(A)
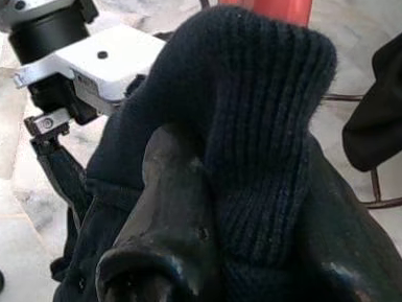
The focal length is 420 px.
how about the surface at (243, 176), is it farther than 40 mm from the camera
yes
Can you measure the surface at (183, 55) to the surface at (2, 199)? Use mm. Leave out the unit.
935
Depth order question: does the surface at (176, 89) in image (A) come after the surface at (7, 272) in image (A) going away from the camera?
no
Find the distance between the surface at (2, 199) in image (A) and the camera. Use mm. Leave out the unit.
899
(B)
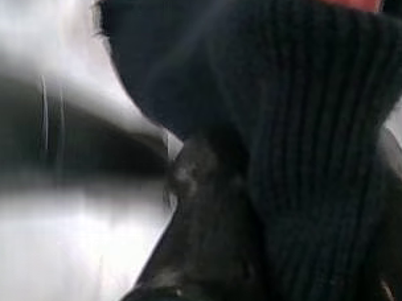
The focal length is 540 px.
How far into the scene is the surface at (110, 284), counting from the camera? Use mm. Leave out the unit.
854
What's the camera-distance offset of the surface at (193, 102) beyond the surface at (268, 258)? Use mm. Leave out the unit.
30
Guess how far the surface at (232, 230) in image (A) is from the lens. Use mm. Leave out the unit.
62
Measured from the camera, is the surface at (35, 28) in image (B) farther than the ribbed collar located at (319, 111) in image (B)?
yes
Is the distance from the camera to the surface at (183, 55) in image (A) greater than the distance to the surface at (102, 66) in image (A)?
no
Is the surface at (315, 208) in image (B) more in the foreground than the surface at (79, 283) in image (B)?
yes
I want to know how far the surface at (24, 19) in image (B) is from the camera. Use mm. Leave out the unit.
933
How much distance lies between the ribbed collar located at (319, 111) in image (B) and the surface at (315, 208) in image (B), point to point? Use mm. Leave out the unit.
11
